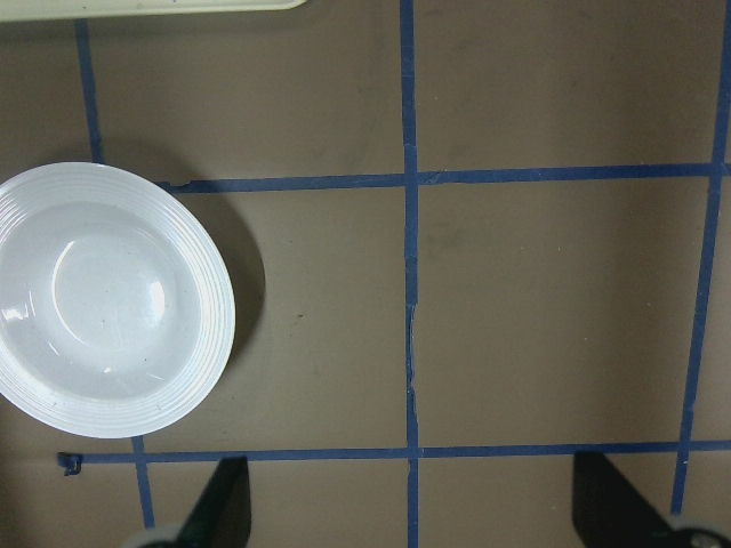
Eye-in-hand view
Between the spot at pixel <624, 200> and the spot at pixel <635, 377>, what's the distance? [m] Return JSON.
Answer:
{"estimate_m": 0.153}
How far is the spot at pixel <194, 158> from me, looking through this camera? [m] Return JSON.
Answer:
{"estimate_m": 0.413}
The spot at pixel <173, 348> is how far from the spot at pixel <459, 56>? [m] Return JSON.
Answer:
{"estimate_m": 0.323}
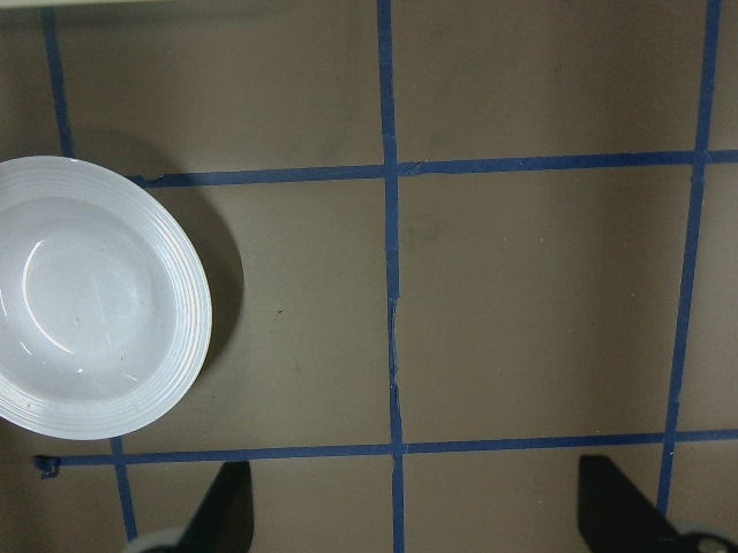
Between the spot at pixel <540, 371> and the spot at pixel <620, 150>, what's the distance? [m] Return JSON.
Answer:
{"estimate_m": 0.189}
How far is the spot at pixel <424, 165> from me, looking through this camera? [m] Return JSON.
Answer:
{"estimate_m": 0.409}
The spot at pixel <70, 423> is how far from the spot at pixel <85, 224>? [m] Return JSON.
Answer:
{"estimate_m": 0.161}
